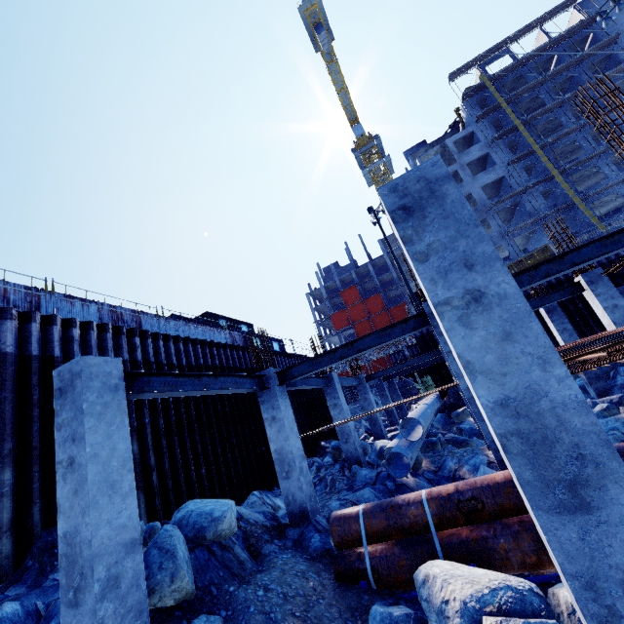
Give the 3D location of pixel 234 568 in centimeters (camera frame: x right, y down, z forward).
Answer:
(-143, 474, 576)

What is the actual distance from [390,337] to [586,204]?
41.2 metres

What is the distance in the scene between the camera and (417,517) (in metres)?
5.60

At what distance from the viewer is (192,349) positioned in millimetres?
13391

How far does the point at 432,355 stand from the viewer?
54.7ft

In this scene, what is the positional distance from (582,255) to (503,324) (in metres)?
6.17

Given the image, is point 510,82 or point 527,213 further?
point 510,82

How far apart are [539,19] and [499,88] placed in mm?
8762

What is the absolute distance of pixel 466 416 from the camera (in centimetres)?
1980

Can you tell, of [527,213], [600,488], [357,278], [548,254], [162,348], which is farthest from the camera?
[357,278]

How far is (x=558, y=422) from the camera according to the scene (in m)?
2.10

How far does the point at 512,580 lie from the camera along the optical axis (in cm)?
400

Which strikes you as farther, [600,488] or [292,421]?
[292,421]

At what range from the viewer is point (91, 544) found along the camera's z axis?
3.55 meters

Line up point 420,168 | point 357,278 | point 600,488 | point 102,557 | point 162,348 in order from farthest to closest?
point 357,278 → point 162,348 → point 102,557 → point 420,168 → point 600,488

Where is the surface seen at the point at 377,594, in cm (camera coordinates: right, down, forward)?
(109, 469, 519)

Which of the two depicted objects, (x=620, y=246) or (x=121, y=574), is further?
(x=620, y=246)

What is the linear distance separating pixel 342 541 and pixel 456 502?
2.31 m

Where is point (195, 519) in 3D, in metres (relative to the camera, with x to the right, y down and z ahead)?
(-2.30, 4.09, 6.16)

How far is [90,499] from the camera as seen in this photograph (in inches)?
146

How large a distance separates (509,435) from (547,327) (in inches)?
930

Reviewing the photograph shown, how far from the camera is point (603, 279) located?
1016 centimetres

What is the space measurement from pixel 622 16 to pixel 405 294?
149 feet
